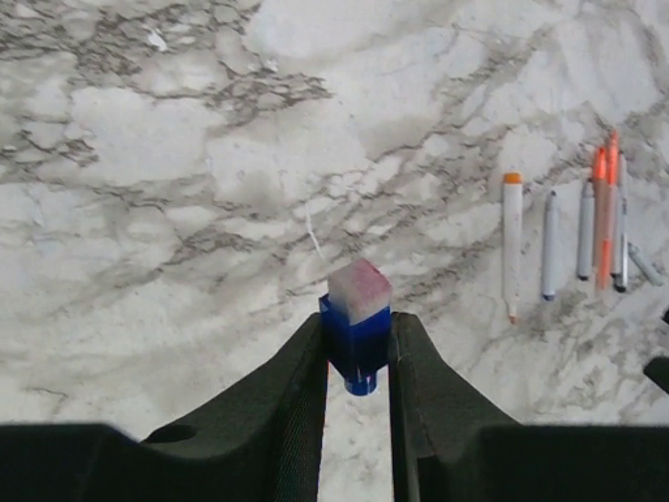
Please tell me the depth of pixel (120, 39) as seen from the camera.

That's 24.5 centimetres.

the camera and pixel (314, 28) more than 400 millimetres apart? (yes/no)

no

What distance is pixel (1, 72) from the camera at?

I'd estimate 22.5 centimetres.

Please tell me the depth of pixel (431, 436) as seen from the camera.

7.0 centimetres, roughly.

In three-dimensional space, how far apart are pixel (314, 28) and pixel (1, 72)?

Straight line: 14.2 centimetres.

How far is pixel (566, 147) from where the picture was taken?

It's 43.0 centimetres away.

